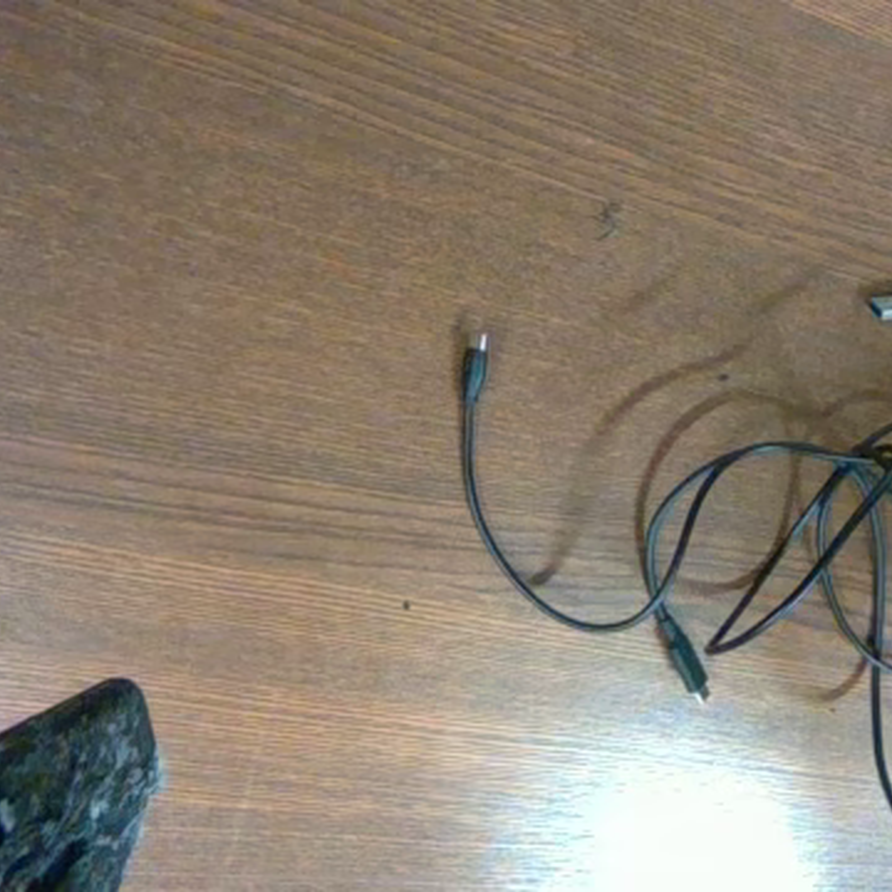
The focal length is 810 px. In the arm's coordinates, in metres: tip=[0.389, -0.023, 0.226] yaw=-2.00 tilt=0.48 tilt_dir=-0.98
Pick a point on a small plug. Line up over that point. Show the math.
Small plug: at (685, 655)
Going straight down, the gripper lands at: (402, 499)
Offset right in the image ≈ 0.125 m
Offset up in the image ≈ -0.073 m
Image right, in the arm's axes = (cos(yaw), sin(yaw)) = (cos(-2.00), sin(-2.00)) = (-0.416, -0.909)
Image up, in the arm's axes = (-sin(yaw), cos(yaw)) = (0.909, -0.416)
Move = offset right × image right + offset up × image up = 0.125 × (-0.416, -0.909) + (-0.073) × (0.909, -0.416) = (-0.118, -0.083) m
New position = tip + move = (0.389, -0.023) + (-0.118, -0.083) = (0.271, -0.106) m
Length of the move = √((-0.118)² + (-0.083)²) = 0.144 m
Lined up to begin with (within 0.02 m)? 0.144 ≥ 0.02, so no
